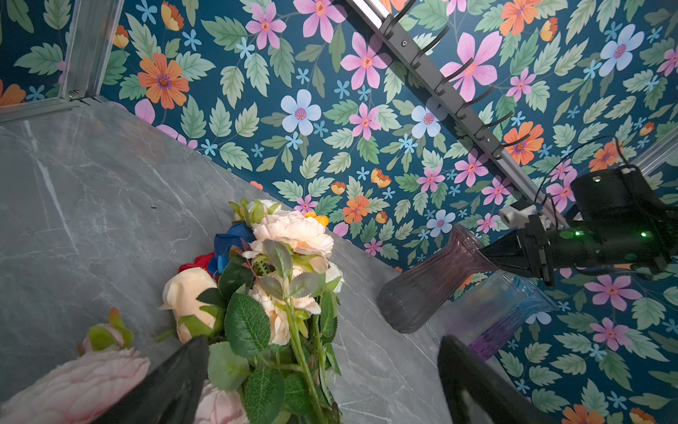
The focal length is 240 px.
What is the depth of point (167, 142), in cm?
44.3
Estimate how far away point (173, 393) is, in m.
0.07
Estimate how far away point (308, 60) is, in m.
0.47
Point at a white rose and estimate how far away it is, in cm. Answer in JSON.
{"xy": [295, 230], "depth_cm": 19.7}
